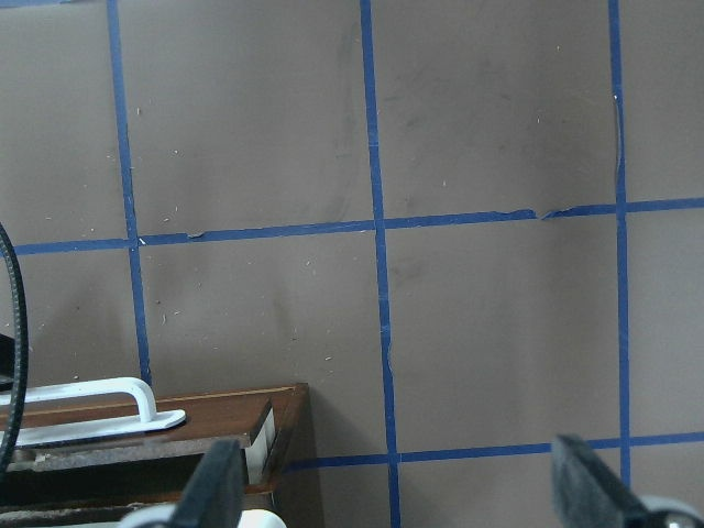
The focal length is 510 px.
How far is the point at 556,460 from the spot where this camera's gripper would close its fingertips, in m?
0.048

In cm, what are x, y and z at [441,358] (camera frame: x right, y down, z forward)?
(8.9, 9.3, 51.4)

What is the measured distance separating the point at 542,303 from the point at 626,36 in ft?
0.875

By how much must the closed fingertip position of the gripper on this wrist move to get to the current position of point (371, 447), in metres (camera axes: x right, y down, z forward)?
(0.006, 0.128, 0.362)

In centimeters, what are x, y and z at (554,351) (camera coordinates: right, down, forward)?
(20.2, 8.7, 51.3)

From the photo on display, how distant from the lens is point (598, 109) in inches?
19.34

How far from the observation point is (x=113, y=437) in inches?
14.18

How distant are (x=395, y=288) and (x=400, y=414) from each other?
129 mm

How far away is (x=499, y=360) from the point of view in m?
0.514

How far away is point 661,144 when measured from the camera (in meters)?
0.494

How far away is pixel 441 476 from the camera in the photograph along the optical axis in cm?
52.5

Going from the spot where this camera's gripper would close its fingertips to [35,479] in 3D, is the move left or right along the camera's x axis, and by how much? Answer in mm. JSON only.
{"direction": "left", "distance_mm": 222}

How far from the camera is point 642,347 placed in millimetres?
512

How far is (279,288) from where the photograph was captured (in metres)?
0.508

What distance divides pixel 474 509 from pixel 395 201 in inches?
12.90

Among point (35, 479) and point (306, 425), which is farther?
point (306, 425)

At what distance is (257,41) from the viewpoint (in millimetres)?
486

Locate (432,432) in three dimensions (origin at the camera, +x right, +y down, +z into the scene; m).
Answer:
(0.081, 0.171, 0.521)

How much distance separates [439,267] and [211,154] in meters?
0.248

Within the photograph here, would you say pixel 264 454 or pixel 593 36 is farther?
pixel 593 36

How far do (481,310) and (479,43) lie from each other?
0.258 m

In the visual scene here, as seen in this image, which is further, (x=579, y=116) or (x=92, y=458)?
(x=579, y=116)

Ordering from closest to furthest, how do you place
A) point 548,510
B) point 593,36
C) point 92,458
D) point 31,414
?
point 92,458
point 31,414
point 593,36
point 548,510

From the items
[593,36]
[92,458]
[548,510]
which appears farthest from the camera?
[548,510]

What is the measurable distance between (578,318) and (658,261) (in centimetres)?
9.7

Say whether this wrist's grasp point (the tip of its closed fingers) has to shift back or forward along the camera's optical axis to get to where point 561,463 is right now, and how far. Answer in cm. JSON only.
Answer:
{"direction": "back", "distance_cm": 2.3}

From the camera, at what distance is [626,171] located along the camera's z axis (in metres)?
0.497
